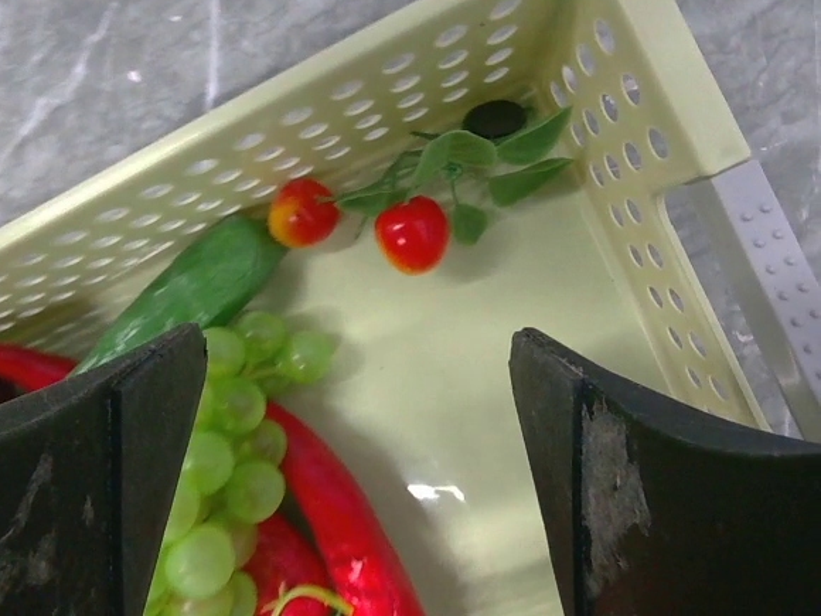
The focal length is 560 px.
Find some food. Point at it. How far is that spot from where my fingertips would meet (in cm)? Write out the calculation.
Where the fingertips would meet: pixel (367, 335), depth ≈ 14.9 cm
Food: pixel (303, 215), depth ≈ 19.6 cm
Forward = object depth − fingertip depth = 19.6 − 14.9 = 4.7 cm
Right of the fingertips ≈ -2.3 cm
Down from the fingertips ≈ -3.7 cm
Straight-line distance = √(forward² + right² + down²) = √(4.7² + (-2.3)² + (-3.7)²) = 6.4 cm
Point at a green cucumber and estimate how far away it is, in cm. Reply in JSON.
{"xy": [215, 276], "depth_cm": 19.1}
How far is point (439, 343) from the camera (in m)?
0.211
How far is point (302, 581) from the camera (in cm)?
18.3
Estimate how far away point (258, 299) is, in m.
0.218
